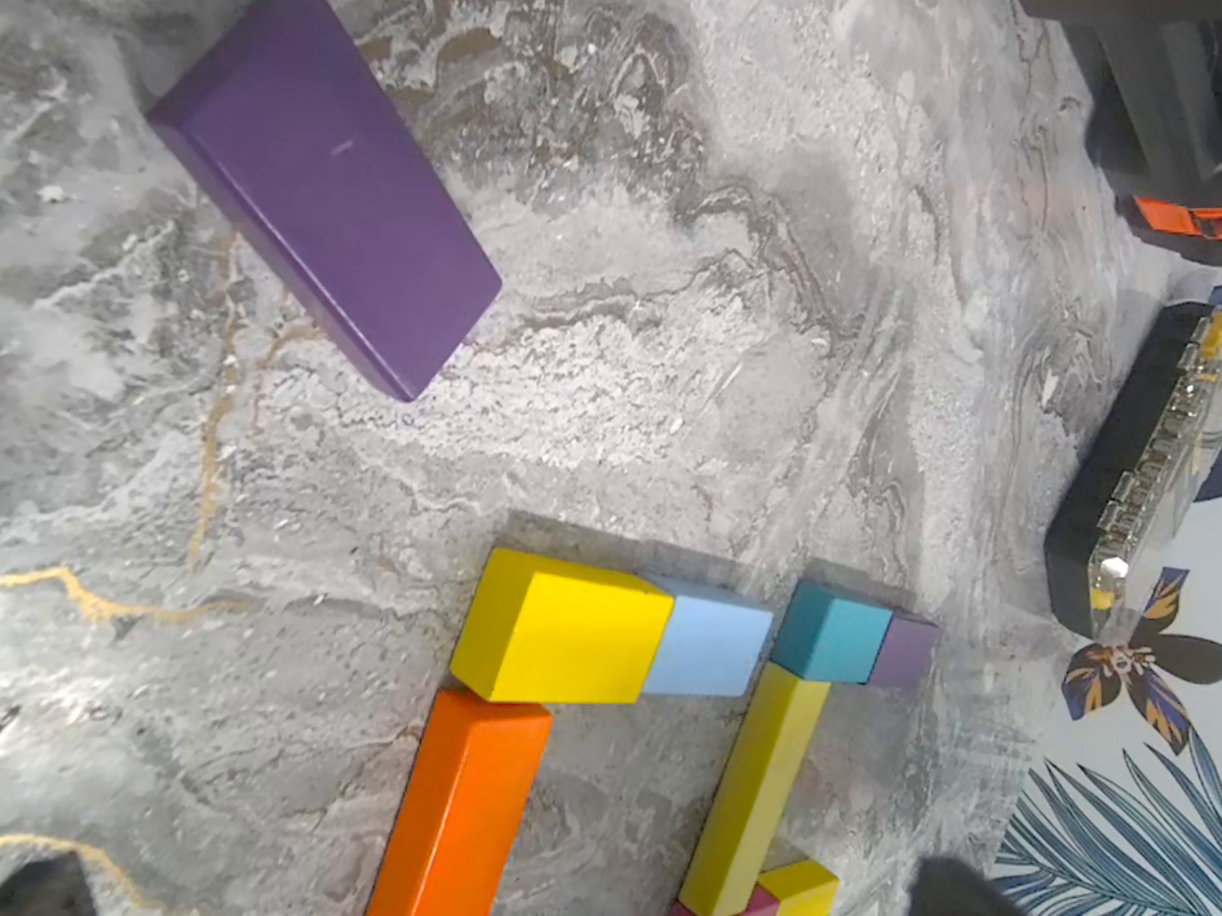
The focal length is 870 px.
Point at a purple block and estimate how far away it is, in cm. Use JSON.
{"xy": [279, 122], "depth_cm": 12.6}
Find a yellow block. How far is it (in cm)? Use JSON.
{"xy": [563, 628], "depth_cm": 20.3}
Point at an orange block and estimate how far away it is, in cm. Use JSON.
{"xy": [478, 757], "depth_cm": 19.6}
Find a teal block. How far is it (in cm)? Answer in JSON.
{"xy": [831, 633], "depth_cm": 31.1}
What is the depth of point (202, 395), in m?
0.146
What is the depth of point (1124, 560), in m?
0.499
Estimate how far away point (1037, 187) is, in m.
0.365
